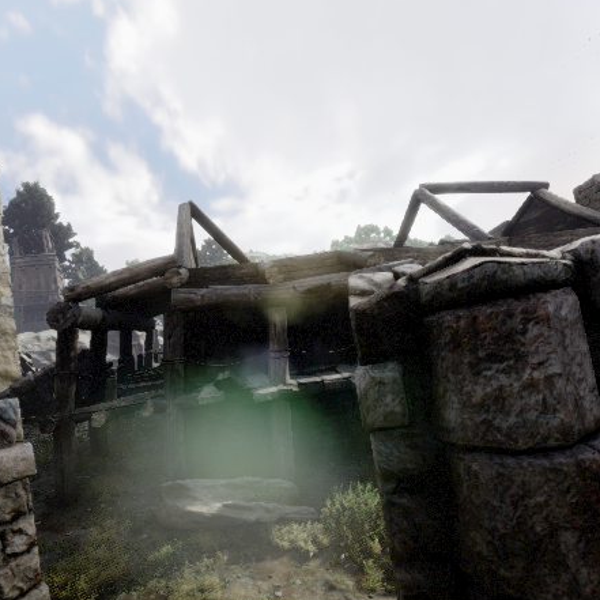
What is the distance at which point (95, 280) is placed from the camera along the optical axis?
9.24 meters

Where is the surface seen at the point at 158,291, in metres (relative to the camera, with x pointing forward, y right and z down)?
(11.77, -3.90, -0.19)

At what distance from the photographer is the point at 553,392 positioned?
1.72m

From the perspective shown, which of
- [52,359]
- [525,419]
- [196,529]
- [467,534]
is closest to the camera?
[525,419]

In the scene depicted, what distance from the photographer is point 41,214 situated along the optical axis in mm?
42070

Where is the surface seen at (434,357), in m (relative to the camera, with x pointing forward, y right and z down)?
(2.01, 0.61, 0.27)

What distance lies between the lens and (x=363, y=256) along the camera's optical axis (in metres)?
10.2

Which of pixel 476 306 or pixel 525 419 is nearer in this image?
pixel 525 419

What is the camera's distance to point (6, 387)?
15.4m

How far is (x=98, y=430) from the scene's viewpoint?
36.0 ft

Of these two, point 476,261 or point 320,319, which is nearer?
point 476,261

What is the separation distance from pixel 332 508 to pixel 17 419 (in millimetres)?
5874

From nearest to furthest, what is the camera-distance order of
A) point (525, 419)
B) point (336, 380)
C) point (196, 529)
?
1. point (525, 419)
2. point (196, 529)
3. point (336, 380)

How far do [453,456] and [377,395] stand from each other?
1.38 feet

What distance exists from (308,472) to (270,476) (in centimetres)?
93

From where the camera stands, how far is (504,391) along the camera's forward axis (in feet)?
5.73

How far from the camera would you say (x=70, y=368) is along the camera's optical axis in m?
8.90

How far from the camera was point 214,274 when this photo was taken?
1164 cm

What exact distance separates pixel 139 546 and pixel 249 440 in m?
4.37

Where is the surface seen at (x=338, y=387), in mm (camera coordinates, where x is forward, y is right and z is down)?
(9279, 800, 1895)

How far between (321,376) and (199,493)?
3687mm

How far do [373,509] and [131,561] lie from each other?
14.0 feet

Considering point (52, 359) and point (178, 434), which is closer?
point (178, 434)
